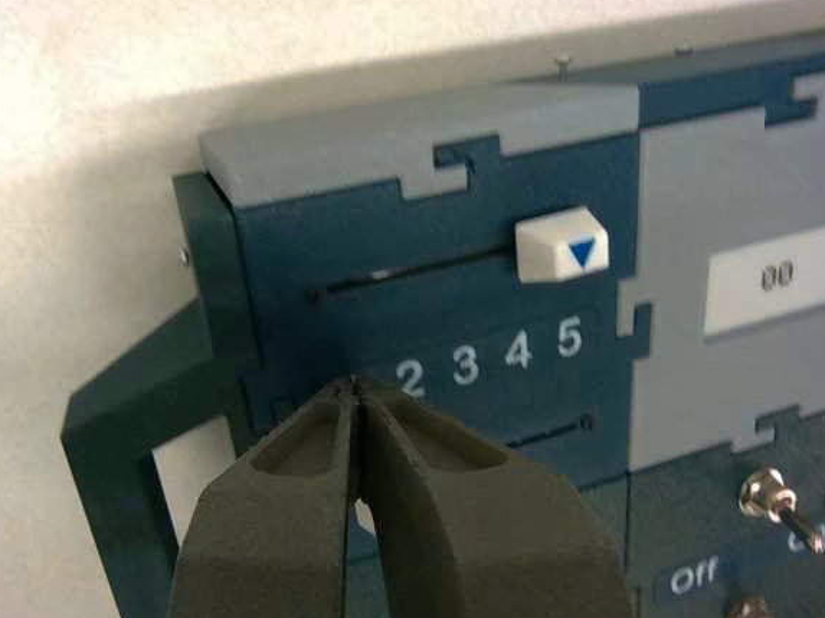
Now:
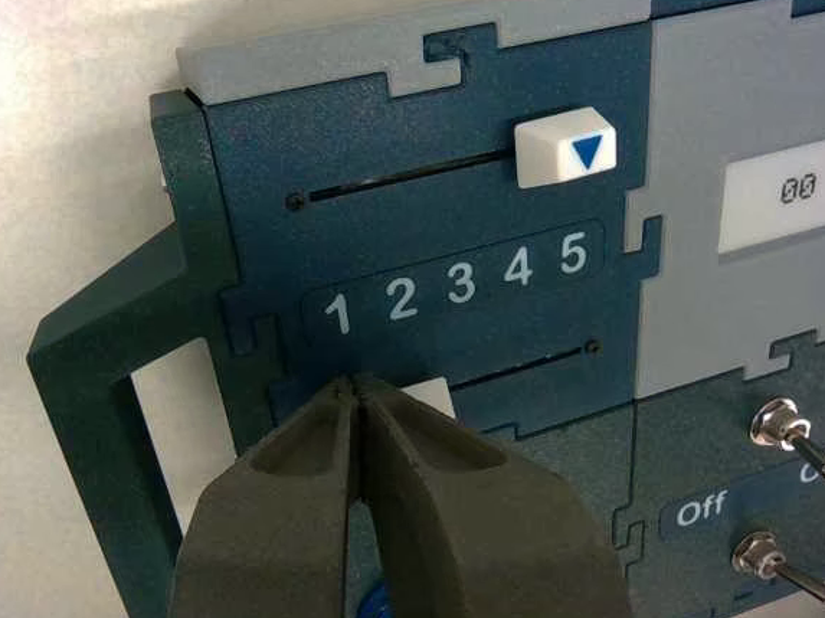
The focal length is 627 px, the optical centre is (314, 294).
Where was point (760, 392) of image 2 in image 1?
[748, 464]
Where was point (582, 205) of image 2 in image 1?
[577, 293]
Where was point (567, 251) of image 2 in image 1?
[564, 335]
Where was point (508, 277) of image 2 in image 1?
[509, 359]
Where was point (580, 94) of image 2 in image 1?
[576, 195]
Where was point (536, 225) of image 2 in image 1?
[535, 312]
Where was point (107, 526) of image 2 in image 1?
[127, 594]
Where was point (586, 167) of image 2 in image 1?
[581, 266]
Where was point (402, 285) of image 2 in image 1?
[411, 368]
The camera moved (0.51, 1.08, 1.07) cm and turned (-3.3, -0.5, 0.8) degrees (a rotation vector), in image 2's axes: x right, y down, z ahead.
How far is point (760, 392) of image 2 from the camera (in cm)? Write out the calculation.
Same point in image 1: (748, 464)
Lens distortion: small
With the camera's turn undone = (748, 464) rotated by (3.3, 0.5, -0.8) degrees = (752, 421)
Shift in y = 421 − 392 = 29 px
Pixels from centre = 421 − 294 = 127 px
Depth = (focal length × move down − pixels from centre × move ahead) / shift = (627 × 1.08 − 127 × 1.07) / 29 = (677.16 − 135.89) / 29 = 541.27 / 29 = 18.7 cm
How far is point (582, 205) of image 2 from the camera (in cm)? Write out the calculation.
Same point in image 1: (577, 293)
Lens distortion: small
With the camera's turn undone = (577, 293) rotated by (3.3, 0.5, -0.8) degrees = (584, 253)
Shift in y = 253 − 205 = 48 px
Pixels from centre = 253 − 294 = -41 px
Depth = (focal length × move down − pixels from centre × move ahead) / shift = (627 × 1.08 − (-41) × 1.07) / 48 = (677.16 − (-43.87)) / 48 = 721.03 / 48 = 15.0 cm
